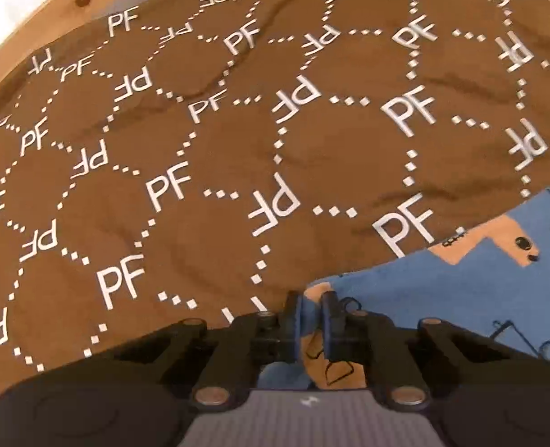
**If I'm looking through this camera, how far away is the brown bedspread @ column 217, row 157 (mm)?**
approx. 210 millimeters

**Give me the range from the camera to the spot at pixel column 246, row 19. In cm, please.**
approx. 25.0 centimeters

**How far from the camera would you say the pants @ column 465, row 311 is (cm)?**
approx. 12.8 centimeters

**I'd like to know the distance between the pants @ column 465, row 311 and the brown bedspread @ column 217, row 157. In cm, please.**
approx. 16.7 centimeters

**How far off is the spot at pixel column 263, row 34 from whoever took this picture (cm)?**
approx. 24.7 centimeters

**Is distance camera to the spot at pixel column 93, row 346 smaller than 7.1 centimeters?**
no

